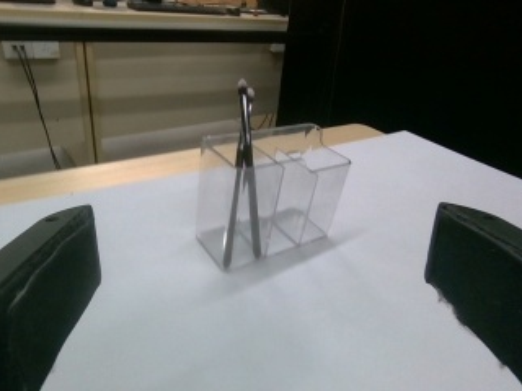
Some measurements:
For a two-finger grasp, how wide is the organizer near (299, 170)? Around 13.5 centimetres, I'd say.
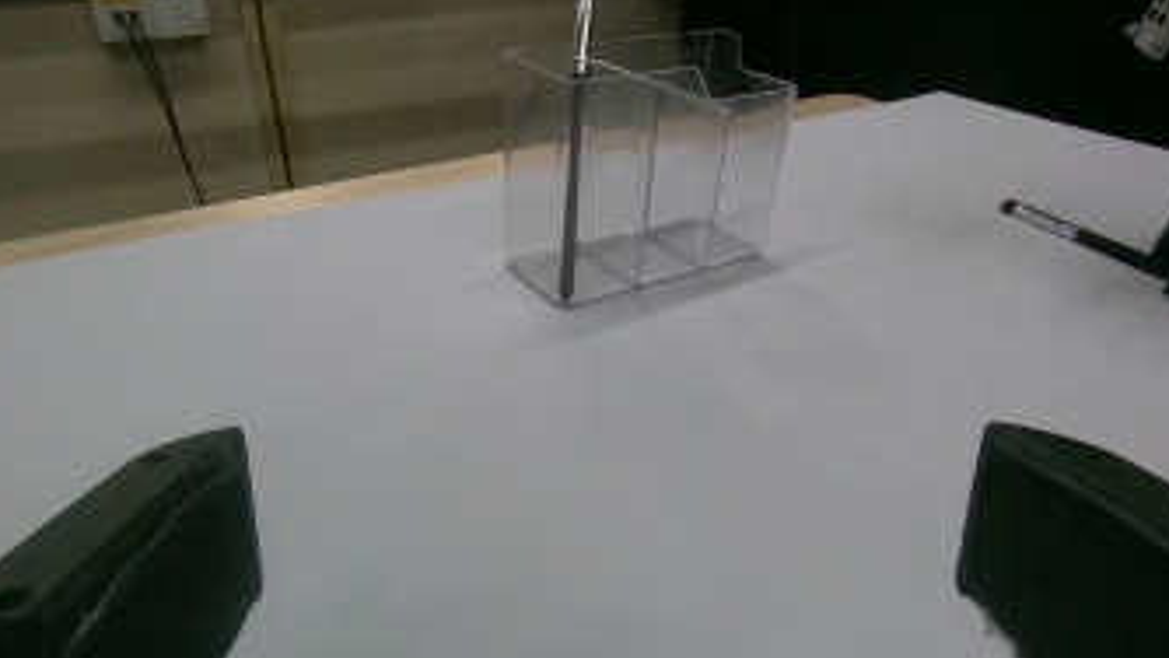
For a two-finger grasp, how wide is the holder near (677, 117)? Around 13.4 centimetres, I'd say.
